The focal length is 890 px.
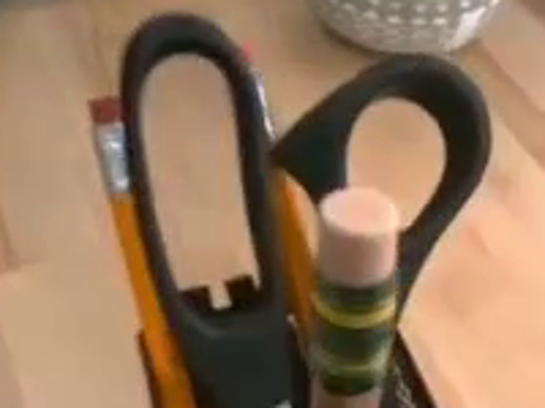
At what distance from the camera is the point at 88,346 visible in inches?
11.65

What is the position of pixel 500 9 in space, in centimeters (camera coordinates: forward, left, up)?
(43.4, -10.9, 9.2)

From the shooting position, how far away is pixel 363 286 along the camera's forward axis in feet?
0.283

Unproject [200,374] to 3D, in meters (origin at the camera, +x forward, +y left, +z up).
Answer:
(0.165, 0.014, -0.032)

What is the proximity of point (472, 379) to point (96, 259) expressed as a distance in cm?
14.0

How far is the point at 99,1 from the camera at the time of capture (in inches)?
17.07

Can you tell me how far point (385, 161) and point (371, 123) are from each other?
2.3 cm

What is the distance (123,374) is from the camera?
288 mm

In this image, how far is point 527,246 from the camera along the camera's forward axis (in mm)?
330

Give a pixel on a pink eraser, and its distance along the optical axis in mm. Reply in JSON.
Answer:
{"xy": [358, 235], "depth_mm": 83}

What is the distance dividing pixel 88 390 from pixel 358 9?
198 mm

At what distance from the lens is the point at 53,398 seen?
0.281 m

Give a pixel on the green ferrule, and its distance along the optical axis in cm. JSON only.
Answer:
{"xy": [352, 344], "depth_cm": 9.0}

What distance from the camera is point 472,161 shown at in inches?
6.94

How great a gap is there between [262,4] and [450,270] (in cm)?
17.8

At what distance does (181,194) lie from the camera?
1.135 ft
